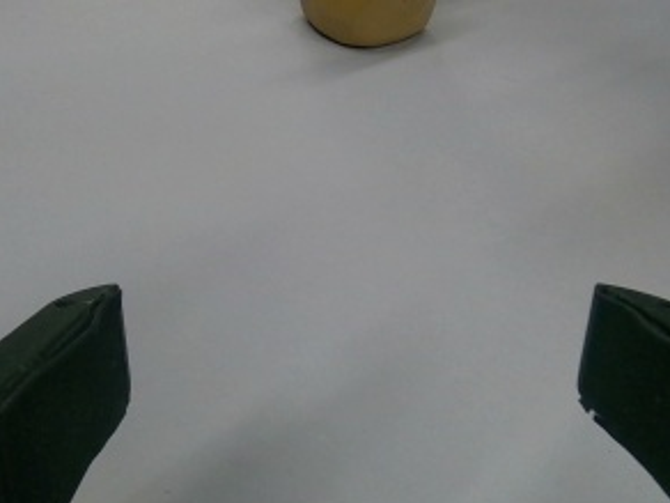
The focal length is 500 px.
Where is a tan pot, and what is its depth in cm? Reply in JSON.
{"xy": [363, 24], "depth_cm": 28.1}
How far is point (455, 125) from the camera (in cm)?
25.1
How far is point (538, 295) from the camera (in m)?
0.181
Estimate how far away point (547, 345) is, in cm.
16.6
